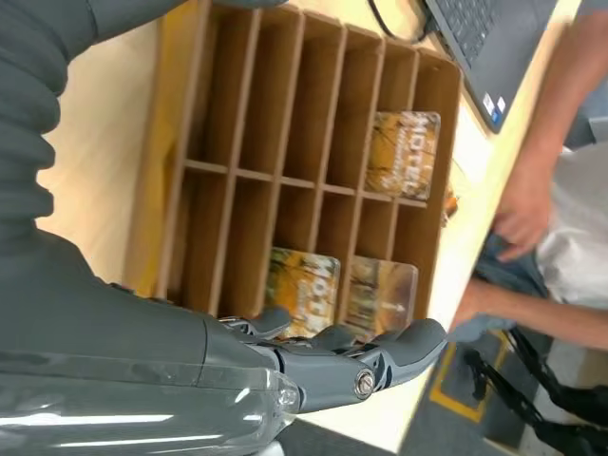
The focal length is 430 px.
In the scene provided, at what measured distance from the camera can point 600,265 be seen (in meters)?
0.649

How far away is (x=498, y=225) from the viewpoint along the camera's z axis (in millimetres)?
611

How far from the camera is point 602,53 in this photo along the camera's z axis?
0.550m

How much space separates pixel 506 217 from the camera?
1.968 feet

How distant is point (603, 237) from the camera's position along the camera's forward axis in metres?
0.649

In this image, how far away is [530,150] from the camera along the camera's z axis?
1.917 ft
